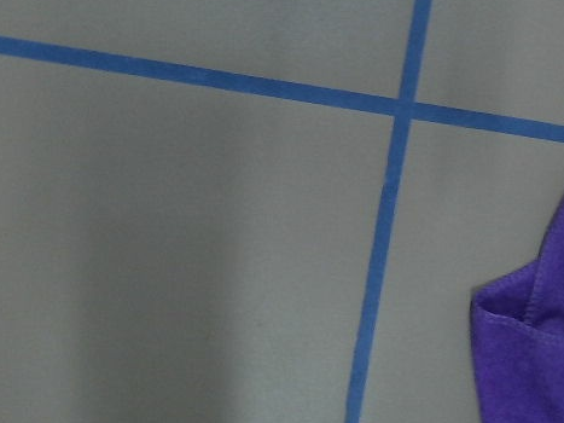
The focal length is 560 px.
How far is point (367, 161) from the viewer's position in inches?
12.60

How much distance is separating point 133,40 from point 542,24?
0.232 meters

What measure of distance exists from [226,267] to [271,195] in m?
0.049

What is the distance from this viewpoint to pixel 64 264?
0.326 metres

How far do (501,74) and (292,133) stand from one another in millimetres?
125

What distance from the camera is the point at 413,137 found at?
0.319 metres

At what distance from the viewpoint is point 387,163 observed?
12.59 inches

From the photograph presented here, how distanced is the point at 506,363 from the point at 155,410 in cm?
20.7

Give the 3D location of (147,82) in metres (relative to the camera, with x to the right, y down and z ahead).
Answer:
(-0.074, -0.072, 0.319)

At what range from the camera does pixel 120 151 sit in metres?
0.322

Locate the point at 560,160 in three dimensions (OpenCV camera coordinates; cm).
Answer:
(16.4, -3.0, 31.9)

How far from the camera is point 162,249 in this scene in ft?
1.066

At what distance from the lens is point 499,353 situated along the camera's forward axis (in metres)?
0.315

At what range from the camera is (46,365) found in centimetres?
33.0

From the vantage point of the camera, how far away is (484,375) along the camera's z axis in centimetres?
32.1

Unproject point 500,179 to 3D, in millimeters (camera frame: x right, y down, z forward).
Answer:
(128, -19, 320)

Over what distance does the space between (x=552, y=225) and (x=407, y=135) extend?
0.101 metres

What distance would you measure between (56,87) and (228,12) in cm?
10.4
